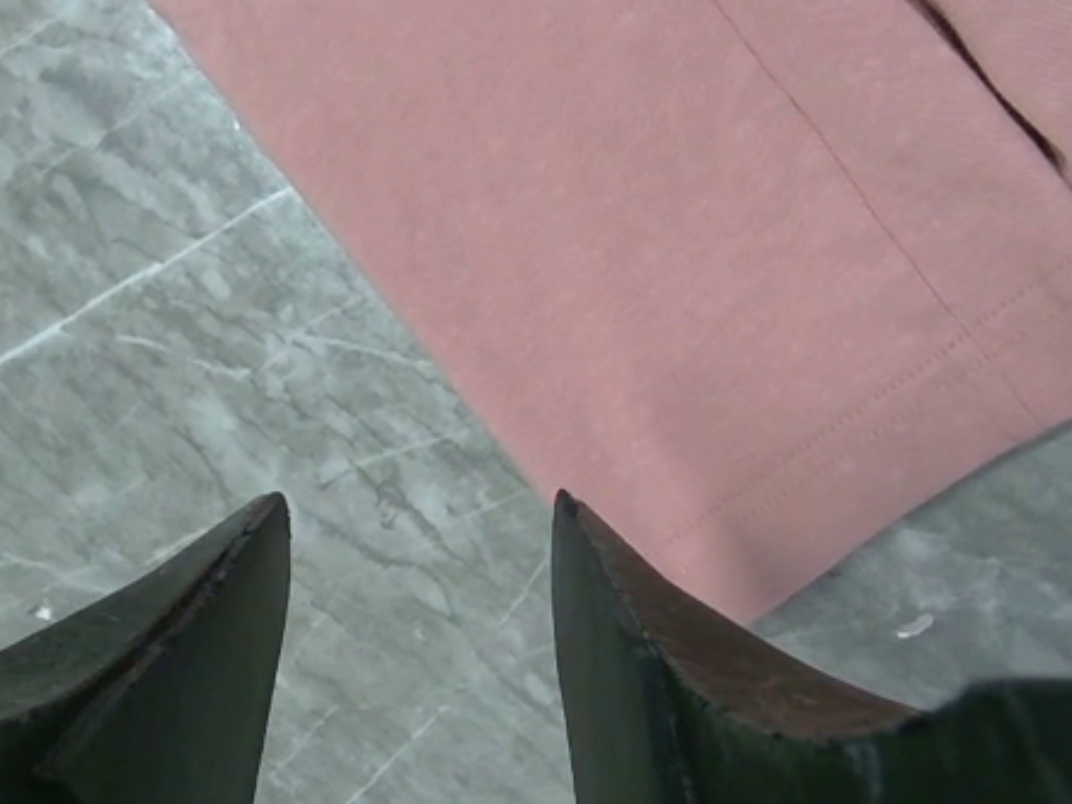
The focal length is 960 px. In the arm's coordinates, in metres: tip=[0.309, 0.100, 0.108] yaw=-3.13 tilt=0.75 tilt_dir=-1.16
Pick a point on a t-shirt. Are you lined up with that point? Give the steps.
T-shirt: at (673, 141)
Where the gripper would land if it went straight down: (562, 407)
Gap right in the image ≈ 0.025 m
Gap up in the image ≈ 0.063 m
Image right, in the arm's axes = (cos(yaw), sin(yaw)) = (cos(-3.13), sin(-3.13)) = (-1.000, -0.012)
Image up, in the arm's axes = (-sin(yaw), cos(yaw)) = (0.012, -1.000)
Move = gap right × image right + gap up × image up = 0.025 × (-1.000, -0.012) + 0.063 × (0.012, -1.000) = (-0.024, -0.063) m
Goal = tip + move = (0.309, 0.100) + (-0.024, -0.063) = (0.285, 0.037) m
Distance to move = √((-0.024)² + (-0.063)²) = 0.067 m
Lined up (within 0.02 m)? 0.067 ≥ 0.02, so no
